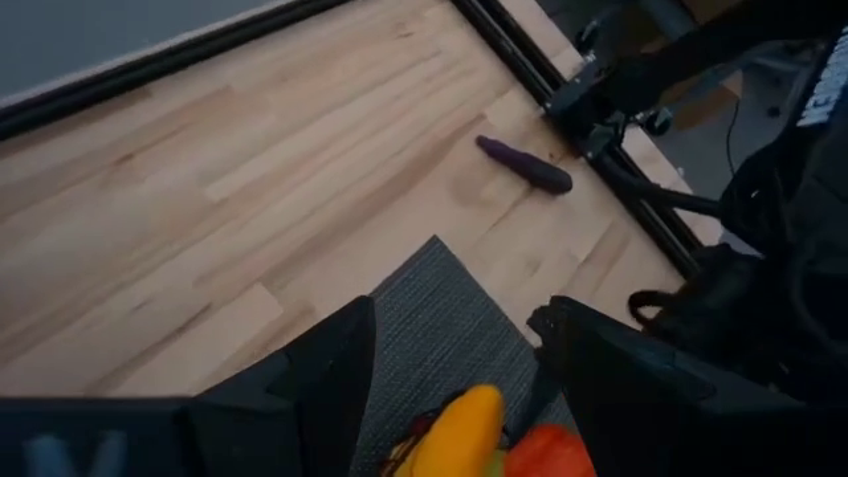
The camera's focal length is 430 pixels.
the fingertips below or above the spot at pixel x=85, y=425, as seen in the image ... Above.
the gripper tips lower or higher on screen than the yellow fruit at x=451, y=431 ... Higher.
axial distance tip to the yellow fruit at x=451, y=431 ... 17.5 centimeters.
